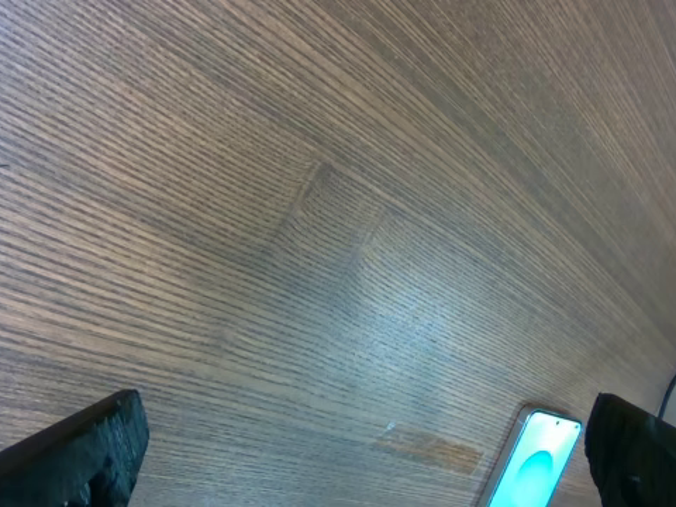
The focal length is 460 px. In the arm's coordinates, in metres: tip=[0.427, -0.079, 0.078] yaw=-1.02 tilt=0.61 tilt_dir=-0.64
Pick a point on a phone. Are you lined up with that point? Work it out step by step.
Phone: pixel (524, 478)
Where the gripper would land if lowered straight down: (236, 293)
Offset right in the picture ≈ 0.177 m
Offset up in the picture ≈ -0.156 m
Picture right, in the arm's axes = (cos(yaw), sin(yaw)) = (cos(-1.02), sin(-1.02)) = (0.523, -0.852)
Picture up, in the arm's axes = (-sin(yaw), cos(yaw)) = (0.852, 0.523)
Move = offset right × picture right + offset up × picture up = 0.177 × (0.523, -0.852) + (-0.156) × (0.852, 0.523) = (-0.040, -0.232) m
Target = tip + move = (0.427, -0.079) + (-0.040, -0.232) = (0.387, -0.311) m
Distance to move = √((-0.040)² + (-0.232)²) = 0.235 m
Lined up (within 0.02 m)? 0.235 ≥ 0.02, so no
